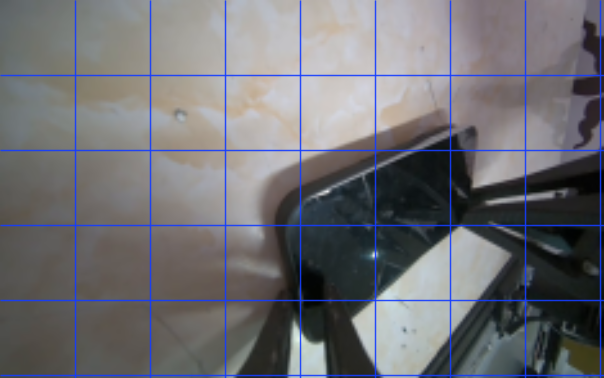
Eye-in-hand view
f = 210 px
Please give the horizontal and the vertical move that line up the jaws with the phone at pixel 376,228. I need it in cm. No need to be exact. 4 cm right, 2 cm up
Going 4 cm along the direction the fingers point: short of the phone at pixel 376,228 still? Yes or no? no
